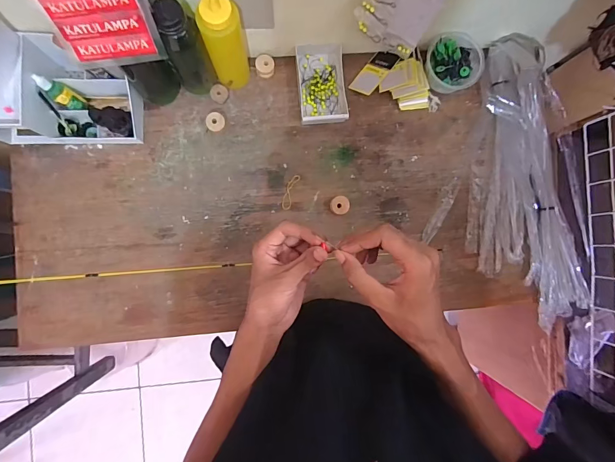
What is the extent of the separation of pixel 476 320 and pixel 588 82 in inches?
25.87

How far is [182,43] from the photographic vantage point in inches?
19.88

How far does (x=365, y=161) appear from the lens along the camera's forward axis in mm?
660

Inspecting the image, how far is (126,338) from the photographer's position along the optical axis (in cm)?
62.7

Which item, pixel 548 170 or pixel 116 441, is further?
pixel 116 441

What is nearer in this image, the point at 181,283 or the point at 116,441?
the point at 181,283

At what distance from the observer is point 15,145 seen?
0.61 m

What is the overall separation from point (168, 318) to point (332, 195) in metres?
0.37

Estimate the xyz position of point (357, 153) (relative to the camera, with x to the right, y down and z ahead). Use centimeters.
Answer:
(9.3, -14.6, 66.0)

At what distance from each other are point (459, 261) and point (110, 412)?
1463mm

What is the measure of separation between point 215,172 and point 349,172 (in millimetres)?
246

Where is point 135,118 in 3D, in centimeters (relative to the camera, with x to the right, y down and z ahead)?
(-29.4, -19.2, 60.1)

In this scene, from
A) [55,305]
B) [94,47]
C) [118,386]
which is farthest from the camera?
[118,386]

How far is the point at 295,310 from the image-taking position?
1.319 ft

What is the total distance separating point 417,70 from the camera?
2.049ft

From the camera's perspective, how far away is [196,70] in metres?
0.58

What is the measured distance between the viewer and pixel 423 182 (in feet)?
2.17

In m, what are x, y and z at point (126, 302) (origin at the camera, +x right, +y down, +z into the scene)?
(-0.320, 0.126, 0.621)

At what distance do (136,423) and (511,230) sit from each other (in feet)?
5.07

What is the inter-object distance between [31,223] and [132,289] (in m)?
0.21

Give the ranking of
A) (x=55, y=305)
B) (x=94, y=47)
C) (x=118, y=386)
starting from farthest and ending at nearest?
1. (x=118, y=386)
2. (x=55, y=305)
3. (x=94, y=47)

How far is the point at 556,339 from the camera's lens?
2.488ft
